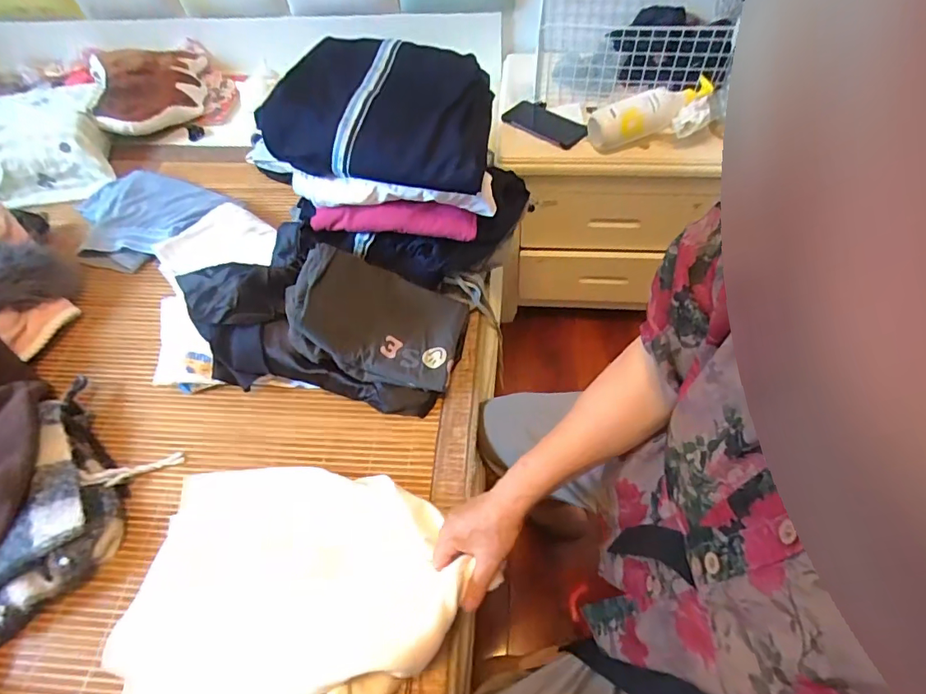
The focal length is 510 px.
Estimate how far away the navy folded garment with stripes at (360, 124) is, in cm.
69.6
